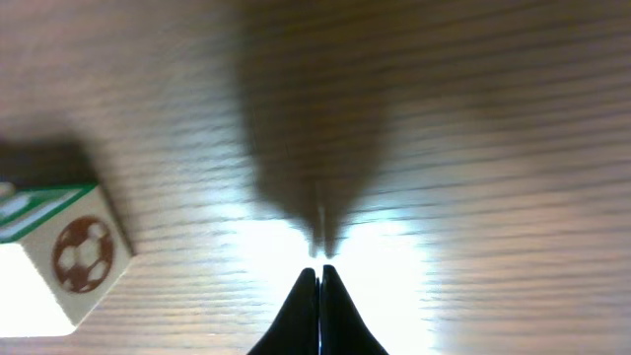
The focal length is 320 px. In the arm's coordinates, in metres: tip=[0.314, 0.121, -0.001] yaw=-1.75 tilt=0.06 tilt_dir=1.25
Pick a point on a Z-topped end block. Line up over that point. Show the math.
Z-topped end block: pixel (64, 248)
Going straight down, the gripper lands at: (314, 266)
Gap right in the picture: about -0.067 m
Gap up in the picture: about 0.017 m
Picture right, in the arm's axes = (cos(yaw), sin(yaw)) = (cos(-1.75), sin(-1.75)) = (-0.178, -0.984)
Picture up, in the arm's axes = (-sin(yaw), cos(yaw)) = (0.984, -0.178)
Move = gap right * picture right + gap up * picture up = -0.067 * (-0.178, -0.984) + 0.017 * (0.984, -0.178) = (0.029, 0.063) m
Goal = tip + move = (0.314, 0.121) + (0.029, 0.063) = (0.343, 0.184) m
Distance to move = sqrt(0.029^2 + 0.063^2) = 0.069 m
Lined up already (within 0.02 m)? 0.069 >= 0.02, so no
